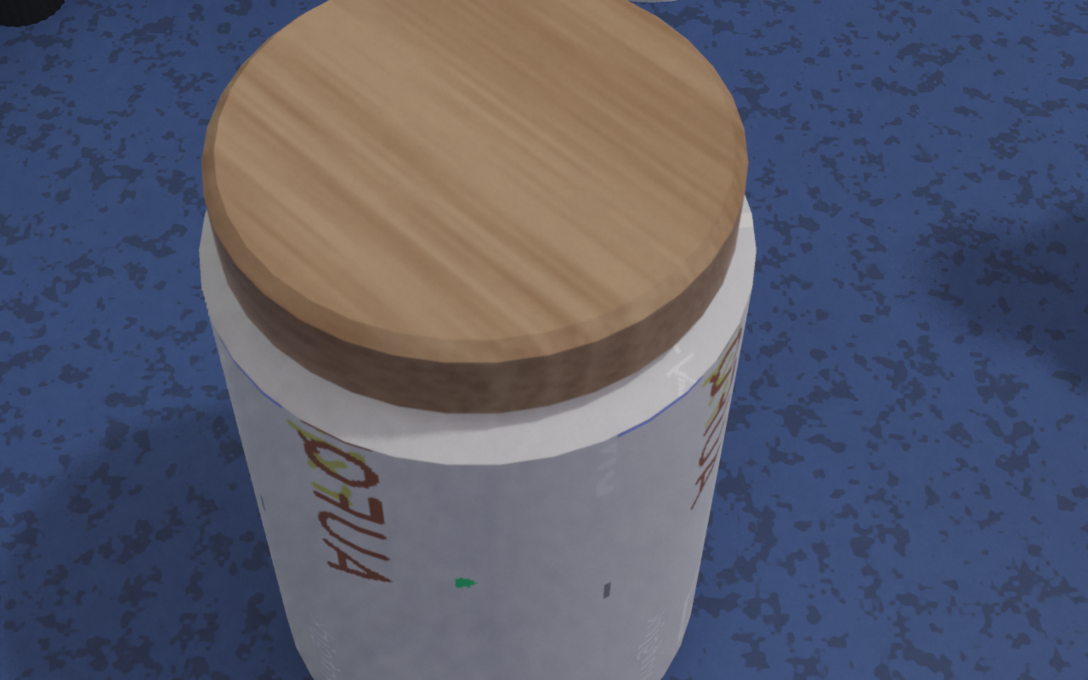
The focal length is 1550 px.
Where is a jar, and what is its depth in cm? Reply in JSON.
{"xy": [479, 329], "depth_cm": 19.0}
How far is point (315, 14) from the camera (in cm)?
22.5
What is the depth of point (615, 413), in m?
0.20
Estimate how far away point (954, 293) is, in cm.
35.7
